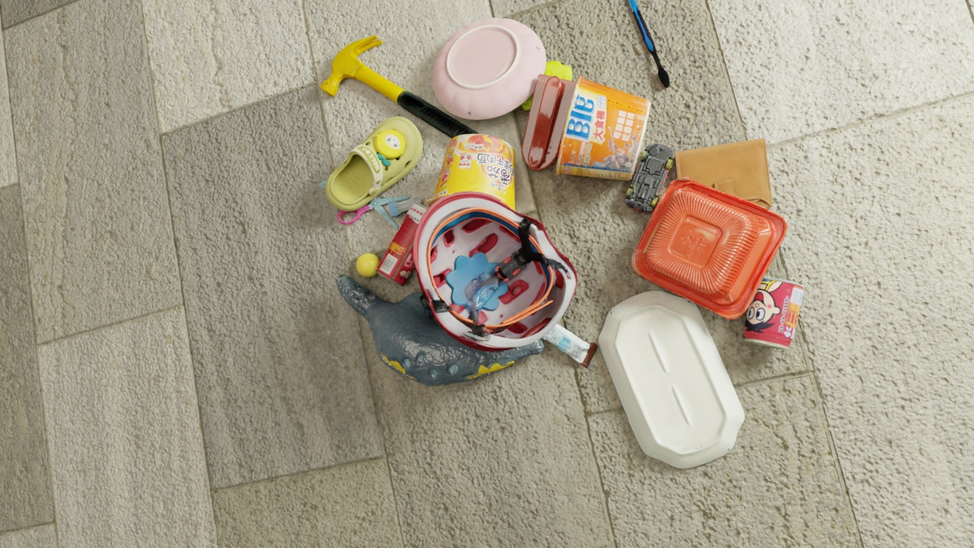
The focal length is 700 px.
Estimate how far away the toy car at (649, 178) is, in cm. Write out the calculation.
Edges: (662, 144), (637, 210)
Actual span parallel to the image plane ≈ 10.9 cm
Span in pixels = √((662 − 637)² + (210 − 144)²) = 71 px
Depth = focal length × actual span ÷ span in pixels = 700 × 10.9 ÷ 71 = 107.5 cm
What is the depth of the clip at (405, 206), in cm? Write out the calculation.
Edges: (388, 211), (421, 202)
Actual span parallel to the image plane ≈ 5.6 cm
Span in pixels = √((421 − 388)² + (211 − 202)²) = 34 px
Depth = focal length × actual span ÷ span in pixels = 700 × 5.6 ÷ 34 = 115.3 cm
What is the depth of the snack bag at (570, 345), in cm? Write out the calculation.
Edges: (551, 329), (592, 357)
Actual span parallel to the image plane ≈ 7.6 cm
Span in pixels = √((592 − 551)² + (357 − 329)²) = 50 px
Depth = focal length × actual span ÷ span in pixels = 700 × 7.6 ÷ 50 = 106.4 cm
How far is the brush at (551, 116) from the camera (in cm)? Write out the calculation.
Edges: (557, 77), (534, 170)
Actual span parallel to the image plane ≈ 14.9 cm
Span in pixels = √((557 − 534)² + (170 − 77)²) = 96 px
Depth = focal length × actual span ÷ span in pixels = 700 × 14.9 ÷ 96 = 108.6 cm
